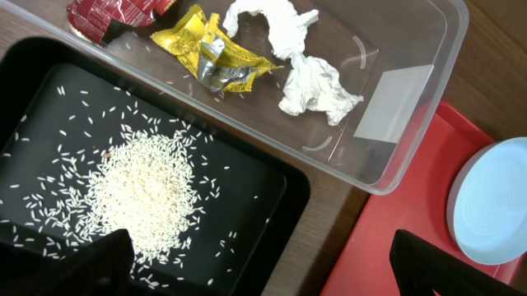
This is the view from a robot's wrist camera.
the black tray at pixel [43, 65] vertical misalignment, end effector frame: 38 mm up
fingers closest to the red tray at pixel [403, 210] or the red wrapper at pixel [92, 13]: The red wrapper
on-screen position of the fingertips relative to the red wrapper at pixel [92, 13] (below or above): Below
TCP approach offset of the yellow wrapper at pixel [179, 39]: 194 mm
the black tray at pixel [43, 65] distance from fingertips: 244 mm
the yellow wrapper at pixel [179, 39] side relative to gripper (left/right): Left
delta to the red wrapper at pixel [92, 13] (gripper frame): 139 mm left; 77 mm up; 170 mm forward
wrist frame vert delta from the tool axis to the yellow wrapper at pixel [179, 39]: 55 mm up
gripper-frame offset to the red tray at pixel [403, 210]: 184 mm right; 155 mm down; 209 mm forward
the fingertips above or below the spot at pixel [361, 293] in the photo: Above
